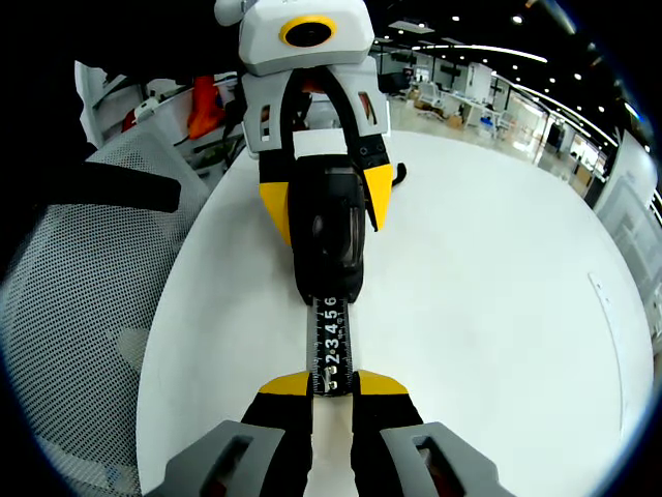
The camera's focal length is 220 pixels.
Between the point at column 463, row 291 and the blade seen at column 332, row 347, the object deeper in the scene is the point at column 463, row 291.
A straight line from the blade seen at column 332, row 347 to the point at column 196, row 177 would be 313 mm long.
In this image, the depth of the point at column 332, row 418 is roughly 111 mm.
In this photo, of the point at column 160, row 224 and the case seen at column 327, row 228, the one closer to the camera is the case seen at column 327, row 228.
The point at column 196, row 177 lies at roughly 269 mm from the camera.
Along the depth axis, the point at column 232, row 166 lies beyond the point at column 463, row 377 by 230 mm.
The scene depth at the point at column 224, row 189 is 285 mm.
